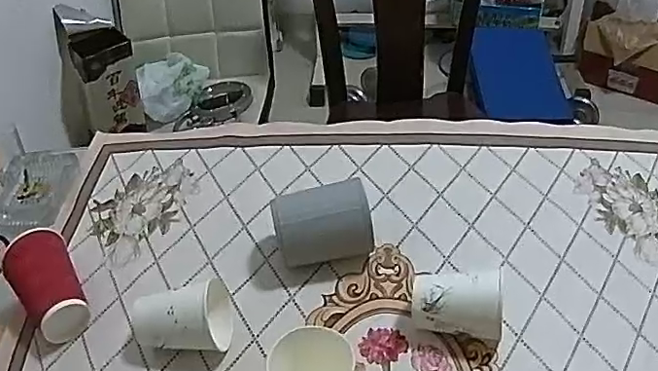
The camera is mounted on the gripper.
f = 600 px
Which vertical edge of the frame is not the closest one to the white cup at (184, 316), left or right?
Right
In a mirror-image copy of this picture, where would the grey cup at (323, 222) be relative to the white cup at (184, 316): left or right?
Left
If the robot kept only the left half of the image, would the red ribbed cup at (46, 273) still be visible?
Yes
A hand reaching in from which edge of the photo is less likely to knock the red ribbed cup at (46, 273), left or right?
Right
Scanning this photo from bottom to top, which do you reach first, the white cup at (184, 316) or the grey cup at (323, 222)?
The white cup
